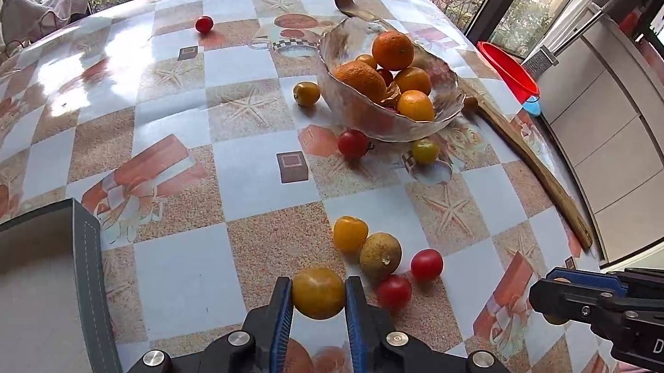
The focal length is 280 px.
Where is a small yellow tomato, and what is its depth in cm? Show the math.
Location: (350, 232)
Edge pixels: (340, 252), (357, 218)
Size in pixels = sqrt((357 - 340)**2 + (252 - 218)**2) = 38 px
Physical size ~ 2.3 cm
Depth = focal length * physical size / size in pixels = 280 * 2.3 / 38 = 16.9 cm
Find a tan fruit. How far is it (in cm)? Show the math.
Location: (380, 255)
Edge pixels: (362, 270), (398, 241)
Size in pixels = sqrt((398 - 362)**2 + (270 - 241)**2) = 46 px
Physical size ~ 2.7 cm
Depth = focal length * physical size / size in pixels = 280 * 2.7 / 46 = 16.4 cm
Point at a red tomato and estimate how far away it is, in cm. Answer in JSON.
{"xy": [204, 24], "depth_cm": 23.8}
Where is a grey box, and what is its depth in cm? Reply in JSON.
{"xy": [87, 265], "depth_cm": 12.2}
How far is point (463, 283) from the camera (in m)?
0.183
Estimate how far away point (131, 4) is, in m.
0.247
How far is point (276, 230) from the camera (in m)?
0.176
